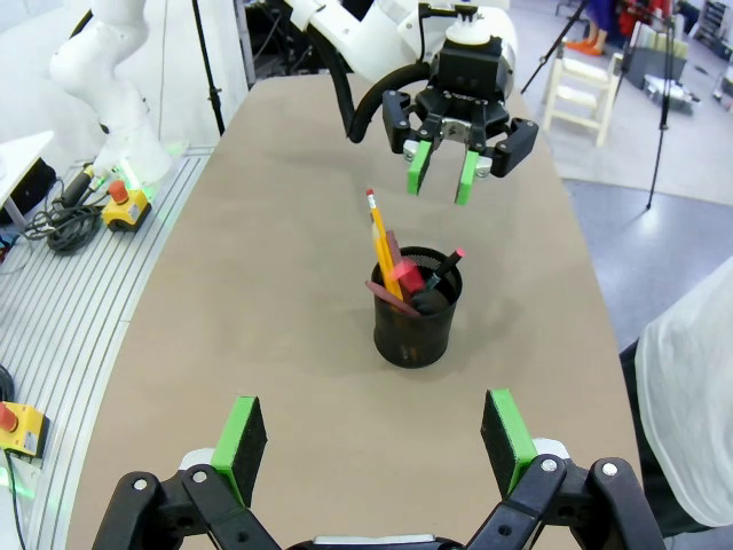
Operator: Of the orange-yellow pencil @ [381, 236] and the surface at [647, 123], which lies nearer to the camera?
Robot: The orange-yellow pencil @ [381, 236]
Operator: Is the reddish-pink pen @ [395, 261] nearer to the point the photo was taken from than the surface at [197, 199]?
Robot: Yes
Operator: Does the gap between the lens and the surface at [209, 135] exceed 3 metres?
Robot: No
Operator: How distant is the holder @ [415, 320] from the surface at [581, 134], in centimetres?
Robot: 278.1 centimetres
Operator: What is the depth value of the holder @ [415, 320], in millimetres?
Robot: 358 millimetres
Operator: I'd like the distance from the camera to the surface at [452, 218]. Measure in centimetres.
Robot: 56.9 centimetres
